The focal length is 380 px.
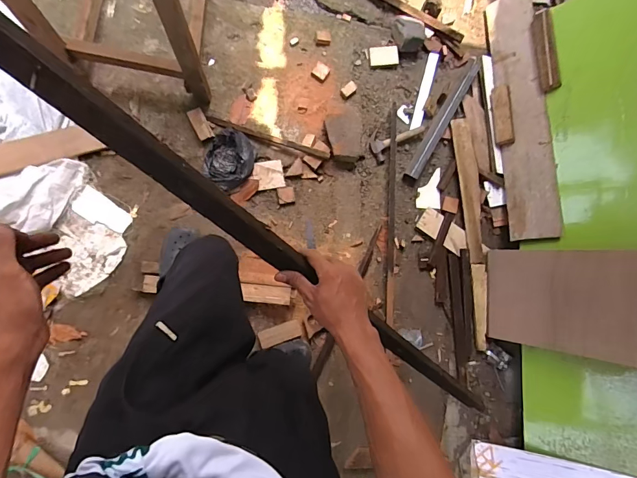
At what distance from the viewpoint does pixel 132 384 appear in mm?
395

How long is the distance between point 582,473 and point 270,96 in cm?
168.6

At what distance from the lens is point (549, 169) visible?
1.343 m

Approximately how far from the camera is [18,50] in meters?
0.303

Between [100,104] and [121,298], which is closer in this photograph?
[100,104]

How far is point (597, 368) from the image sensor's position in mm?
1224

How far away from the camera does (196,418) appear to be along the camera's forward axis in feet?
1.325

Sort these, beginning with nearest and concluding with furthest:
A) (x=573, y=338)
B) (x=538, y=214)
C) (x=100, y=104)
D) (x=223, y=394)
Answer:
1. (x=100, y=104)
2. (x=223, y=394)
3. (x=573, y=338)
4. (x=538, y=214)

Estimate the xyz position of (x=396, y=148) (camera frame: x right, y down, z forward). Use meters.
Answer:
(0.302, -0.345, 1.472)

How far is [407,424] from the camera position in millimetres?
393

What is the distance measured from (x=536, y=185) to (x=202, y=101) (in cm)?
125.2

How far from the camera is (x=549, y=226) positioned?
1.326 metres

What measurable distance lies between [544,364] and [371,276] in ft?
2.187

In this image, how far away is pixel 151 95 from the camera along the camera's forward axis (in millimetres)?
1421

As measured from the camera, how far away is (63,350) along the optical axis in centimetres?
127.6

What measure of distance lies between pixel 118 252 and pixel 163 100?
0.580m

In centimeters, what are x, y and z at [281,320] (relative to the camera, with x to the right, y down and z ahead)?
(-13.3, 29.4, 136.6)

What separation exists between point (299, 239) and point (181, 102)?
667 mm

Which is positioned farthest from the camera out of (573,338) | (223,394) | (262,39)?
(262,39)

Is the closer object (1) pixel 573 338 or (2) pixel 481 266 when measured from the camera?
(1) pixel 573 338

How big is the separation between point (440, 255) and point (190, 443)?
4.040ft

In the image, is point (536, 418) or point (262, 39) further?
point (262, 39)

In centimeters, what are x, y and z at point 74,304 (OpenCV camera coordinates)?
(-83.6, 22.6, 130.7)
